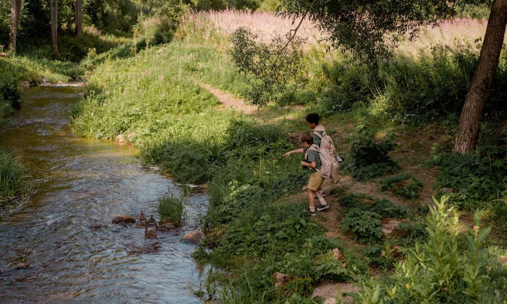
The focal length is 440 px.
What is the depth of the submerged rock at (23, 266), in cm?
587.1
